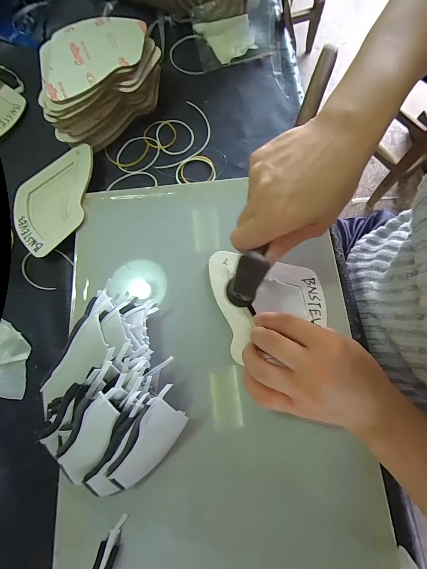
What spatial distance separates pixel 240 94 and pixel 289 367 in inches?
14.67

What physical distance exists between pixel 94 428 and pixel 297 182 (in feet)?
0.75

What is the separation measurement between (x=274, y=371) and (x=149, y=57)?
39.1 cm

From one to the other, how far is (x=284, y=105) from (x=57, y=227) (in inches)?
13.46

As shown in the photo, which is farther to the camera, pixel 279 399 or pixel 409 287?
pixel 409 287

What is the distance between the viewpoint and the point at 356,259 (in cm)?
33.2

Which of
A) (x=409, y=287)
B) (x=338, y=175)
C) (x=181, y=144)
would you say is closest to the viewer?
(x=338, y=175)

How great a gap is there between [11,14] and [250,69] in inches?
14.68

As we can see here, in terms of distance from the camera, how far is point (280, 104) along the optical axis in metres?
0.36

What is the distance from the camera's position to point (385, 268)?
0.28 metres

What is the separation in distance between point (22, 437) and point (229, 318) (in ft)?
0.82

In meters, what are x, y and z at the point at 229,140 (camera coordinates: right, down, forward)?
(0.021, -0.195, 0.347)

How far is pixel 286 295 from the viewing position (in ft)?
0.87

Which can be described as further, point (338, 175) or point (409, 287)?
point (409, 287)

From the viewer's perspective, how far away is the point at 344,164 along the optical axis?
6.92 inches

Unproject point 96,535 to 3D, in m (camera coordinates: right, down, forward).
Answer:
(-0.101, 0.218, 0.222)

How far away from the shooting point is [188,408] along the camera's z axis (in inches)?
9.56

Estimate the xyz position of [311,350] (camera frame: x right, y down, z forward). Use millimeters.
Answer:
(76, 51, 198)

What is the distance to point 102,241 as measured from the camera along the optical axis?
0.29 m

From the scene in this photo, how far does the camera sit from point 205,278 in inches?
11.00

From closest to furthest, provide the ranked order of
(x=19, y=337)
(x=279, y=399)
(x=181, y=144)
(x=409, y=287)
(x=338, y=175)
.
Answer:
(x=338, y=175) < (x=279, y=399) < (x=409, y=287) < (x=19, y=337) < (x=181, y=144)

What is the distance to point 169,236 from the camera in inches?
11.37

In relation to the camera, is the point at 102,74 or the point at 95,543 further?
the point at 102,74
